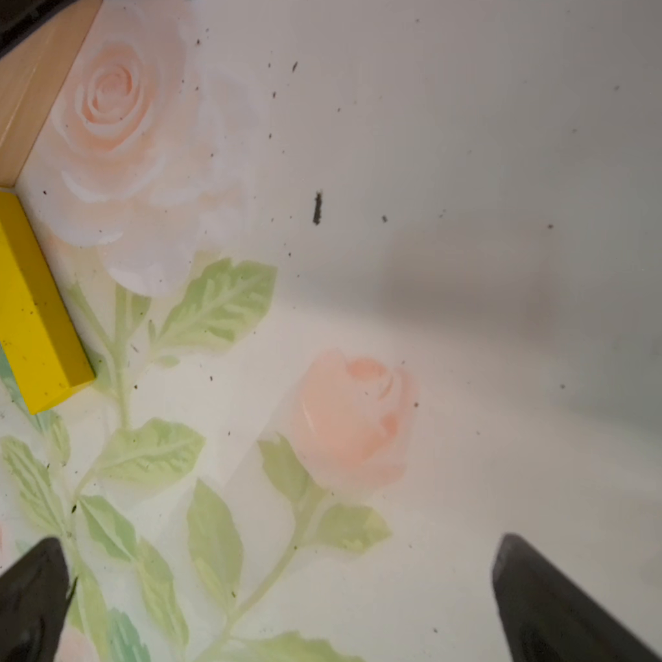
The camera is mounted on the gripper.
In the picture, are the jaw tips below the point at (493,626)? no
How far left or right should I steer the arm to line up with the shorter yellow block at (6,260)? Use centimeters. 12.1 left
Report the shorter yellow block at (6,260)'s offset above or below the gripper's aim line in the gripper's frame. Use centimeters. 1.8 up
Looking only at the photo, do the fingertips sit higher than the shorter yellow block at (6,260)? no
